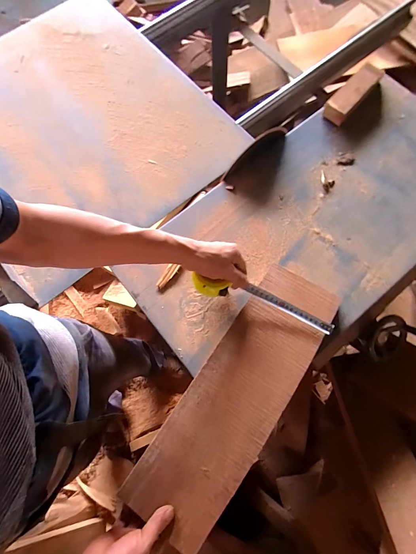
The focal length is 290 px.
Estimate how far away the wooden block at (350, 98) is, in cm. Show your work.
Opposite edges: (374, 66), (326, 120)
True size ≈ 16.7 cm
Size in pixels = √((374 - 326)² + (120 - 66)²) = 72 px
Distance from the camera = focal length × true size / size in pixels = 290 × 16.7 / 72 = 67.3 cm
